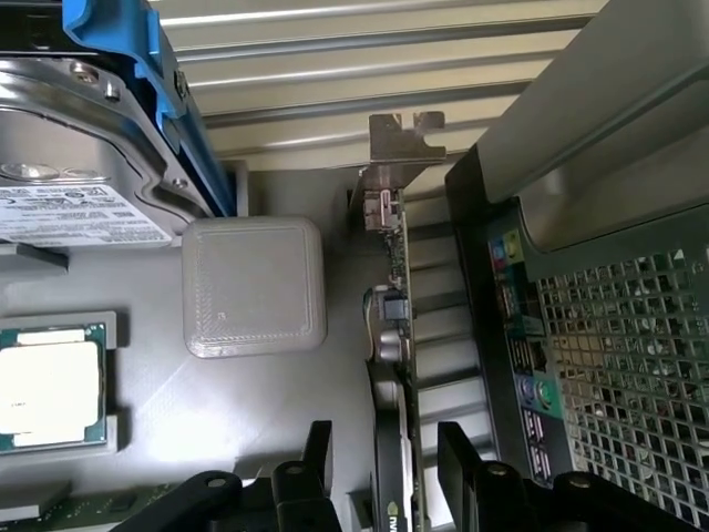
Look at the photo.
**Question:** How much more depth does the grey tray at (x=177, y=438) have than the spot at (x=164, y=53)? Measure in cm. Number only.
**Answer:** 11.7

**Question:** Camera-to-blue carrier at (x=133, y=55) range? Measure in cm. Number only.
**Answer:** 8.1

**Question:** What's the distance from my viewpoint to the spot at (x=139, y=448)? Measure in cm. Number only.
**Answer:** 20.5

